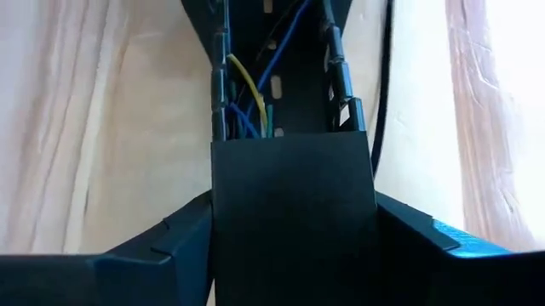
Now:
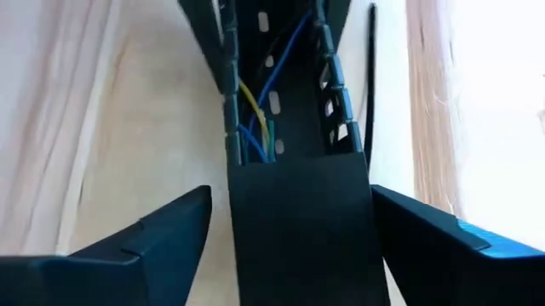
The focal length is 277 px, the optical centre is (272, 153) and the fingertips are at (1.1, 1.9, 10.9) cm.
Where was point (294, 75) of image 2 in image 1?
[299, 60]
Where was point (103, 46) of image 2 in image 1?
[103, 43]
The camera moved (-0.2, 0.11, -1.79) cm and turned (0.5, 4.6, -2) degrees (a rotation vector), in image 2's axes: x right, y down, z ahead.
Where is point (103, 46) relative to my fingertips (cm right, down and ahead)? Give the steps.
Same point in image 1: (103, 43)
Lens distortion: small
Corrected for the turn = (103, 43) rotated by (-0.5, -4.6, 2) degrees = (76, 33)
Disparity in x = 76 - 103 = -27 px
Pixels from centre = 76 - 272 = -196 px
Depth = (focal length · move right - pixels from centre · move ahead) / disparity = (277 · (-0.2) - (-196) · (-1.79)) / (-27) = (-55.4 - 350.84) / (-27) = -406.24 / (-27) = 15.0 cm
Right of the camera ≈ -9.3 cm
Down from the camera ≈ -5.9 cm
From the fingertips = (right, down, depth) - fingertips = (-9.3, -5.9, 15.0) - (1.1, 1.9, 10.9) = (-10.4, -7.8, 4.1) cm
Between the fingers? no
